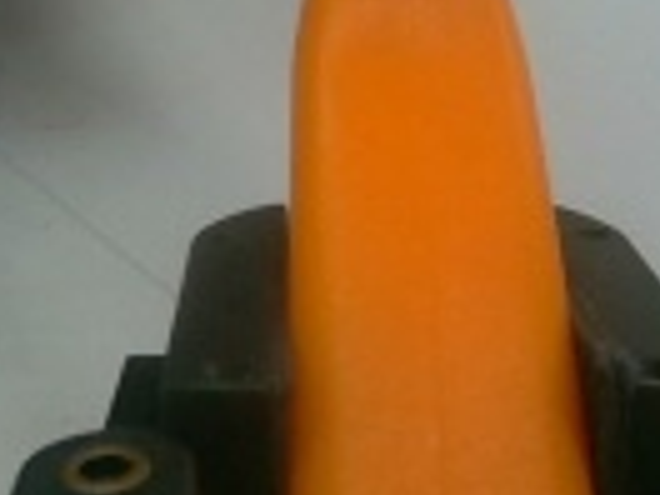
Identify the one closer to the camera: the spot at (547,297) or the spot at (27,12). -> Closer: the spot at (547,297)
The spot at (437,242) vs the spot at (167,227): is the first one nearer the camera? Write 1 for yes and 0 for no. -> 1
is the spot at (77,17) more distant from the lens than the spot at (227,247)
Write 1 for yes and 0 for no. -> 1
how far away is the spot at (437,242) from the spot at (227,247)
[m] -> It comes to 0.021 m.
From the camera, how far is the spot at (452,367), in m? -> It's roughly 0.083 m from the lens.
